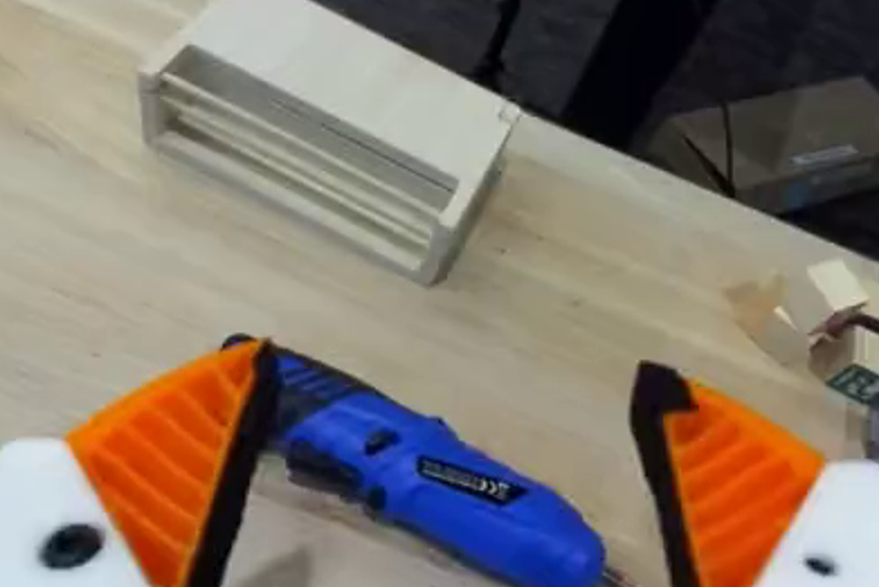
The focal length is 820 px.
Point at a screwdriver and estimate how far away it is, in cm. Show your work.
Pixel: (367, 450)
Edge pixels: (426, 538), (469, 449)
Size in pixels = sqrt((469 - 426)**2 + (538 - 449)**2) = 99 px
Physical size ~ 4.4 cm
Depth = focal length * physical size / size in pixels = 820 * 4.4 / 99 = 36.4 cm
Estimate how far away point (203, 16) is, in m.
0.454
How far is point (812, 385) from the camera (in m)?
0.497
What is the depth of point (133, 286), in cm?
41.9
